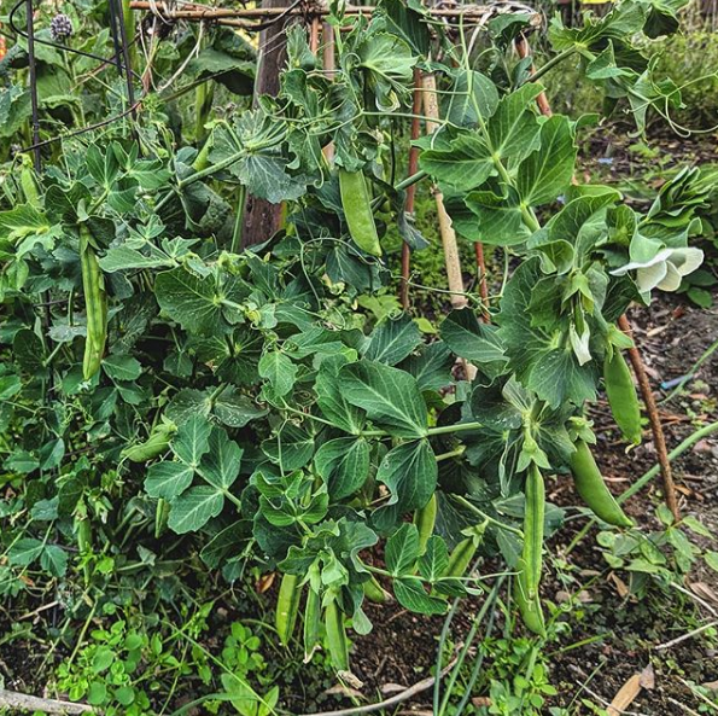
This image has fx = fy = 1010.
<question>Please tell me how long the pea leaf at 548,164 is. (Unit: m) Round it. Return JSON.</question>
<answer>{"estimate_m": 0.05}</answer>
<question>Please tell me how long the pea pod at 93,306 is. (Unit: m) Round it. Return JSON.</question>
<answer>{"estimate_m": 0.09}</answer>
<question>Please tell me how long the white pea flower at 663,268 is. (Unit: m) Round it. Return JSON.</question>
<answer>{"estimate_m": 0.04}</answer>
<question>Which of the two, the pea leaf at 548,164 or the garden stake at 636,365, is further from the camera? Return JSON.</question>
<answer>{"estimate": "garden stake"}</answer>
